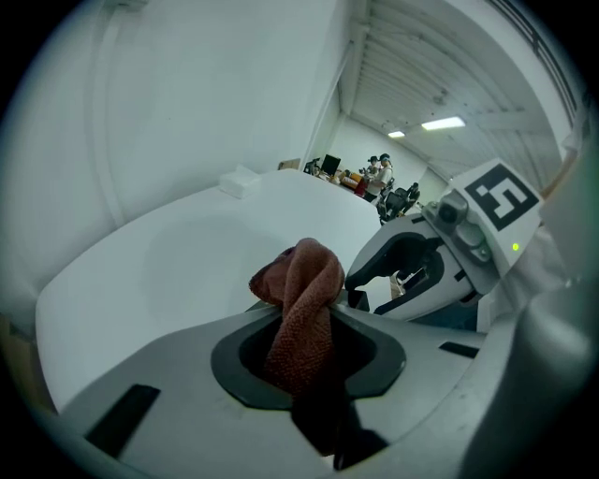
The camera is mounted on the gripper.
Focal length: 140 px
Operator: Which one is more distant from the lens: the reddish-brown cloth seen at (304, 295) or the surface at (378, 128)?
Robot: the surface at (378, 128)
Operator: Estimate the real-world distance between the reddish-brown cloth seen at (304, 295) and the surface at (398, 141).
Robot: 5.632 m
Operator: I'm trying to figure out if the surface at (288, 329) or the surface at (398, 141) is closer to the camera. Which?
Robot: the surface at (288, 329)
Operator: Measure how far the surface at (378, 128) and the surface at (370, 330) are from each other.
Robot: 5.470 m
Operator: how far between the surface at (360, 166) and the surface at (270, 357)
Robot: 5.017 m
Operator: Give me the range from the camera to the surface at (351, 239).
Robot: 0.411 m
